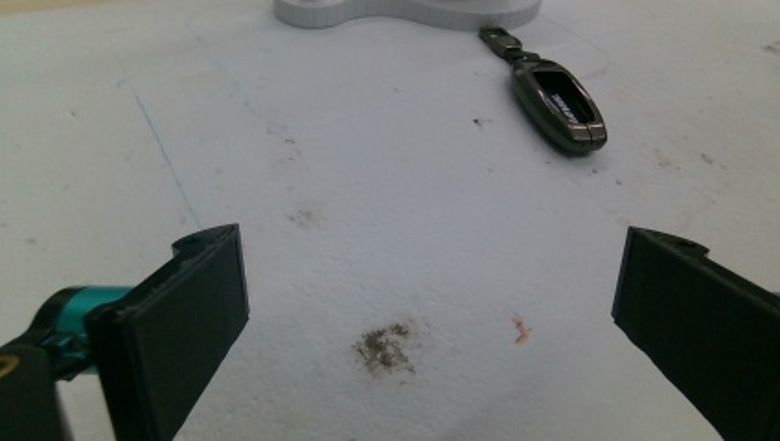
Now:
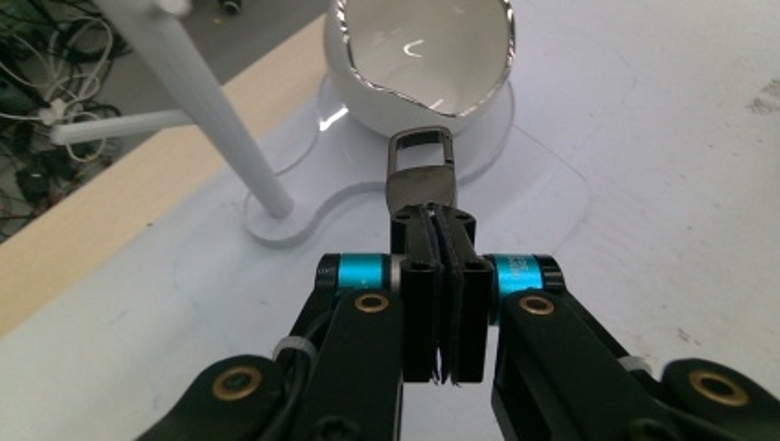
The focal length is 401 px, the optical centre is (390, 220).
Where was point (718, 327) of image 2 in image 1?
[747, 162]
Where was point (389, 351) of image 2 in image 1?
on the gripper
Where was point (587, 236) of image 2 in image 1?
[605, 81]
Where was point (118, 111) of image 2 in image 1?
hidden
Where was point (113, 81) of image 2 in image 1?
hidden
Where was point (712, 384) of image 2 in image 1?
on the gripper
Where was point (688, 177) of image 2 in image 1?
[707, 71]
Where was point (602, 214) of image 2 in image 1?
[620, 72]
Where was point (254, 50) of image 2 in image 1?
hidden
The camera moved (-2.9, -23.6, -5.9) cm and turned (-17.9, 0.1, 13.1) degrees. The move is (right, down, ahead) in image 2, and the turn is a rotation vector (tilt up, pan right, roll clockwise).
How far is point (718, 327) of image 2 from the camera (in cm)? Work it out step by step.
In image 1: (747, 162)
Lens distortion: small
Corrected for the turn = (747, 162) rotated by (17.9, -0.1, -13.1) degrees = (755, -71)
Parallax in y = -71 - 327 = -398 px
Pixels from centre = -71 - 220 = -291 px
Depth = (focal length × move down - pixels from centre × move ahead) / parallax = (401 × (-23.6) - (-291) × (-5.9)) / (-398) = (-9463.6 - 1716.9) / (-398) = -11180.5 / (-398) = 28.1 cm
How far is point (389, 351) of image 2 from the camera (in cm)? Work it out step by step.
In image 1: it moves with the camera, so can't triangulate
Depth ≈ 6.1 cm
